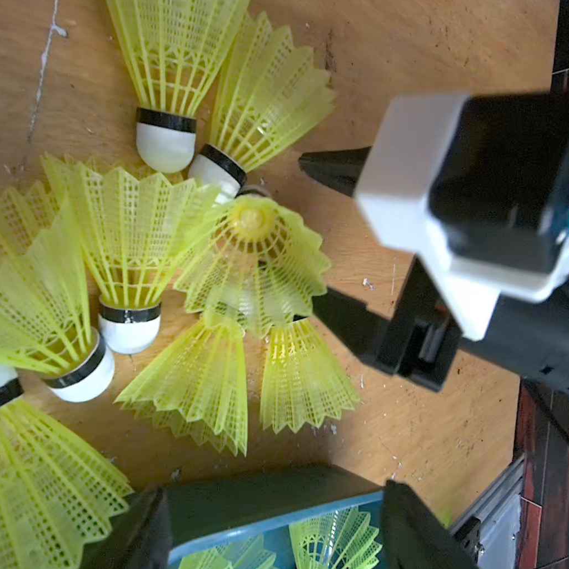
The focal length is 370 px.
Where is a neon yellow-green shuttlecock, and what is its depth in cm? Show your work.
Position in the image: (307, 387)
Edge pixels: (262, 386), (340, 364)
Size in the image = sqrt((340 - 262)**2 + (386 - 364)**2) = 81 px
Real size ~ 4.9 cm
Distance from the camera = focal length * real size / size in the image = 370 * 4.9 / 81 = 22.4 cm
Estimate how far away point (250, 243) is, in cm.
19.2
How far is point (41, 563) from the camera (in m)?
0.121
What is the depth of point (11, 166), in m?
0.149
